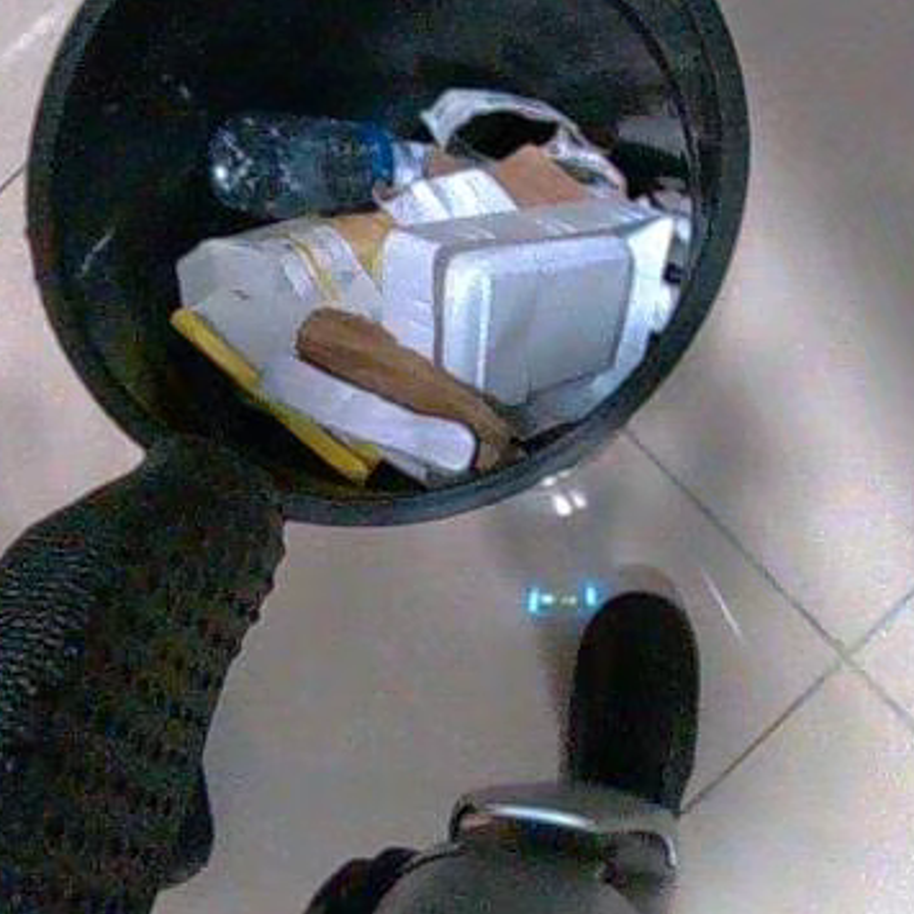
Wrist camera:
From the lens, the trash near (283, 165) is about 492 mm away.
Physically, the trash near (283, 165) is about 106 mm in length.
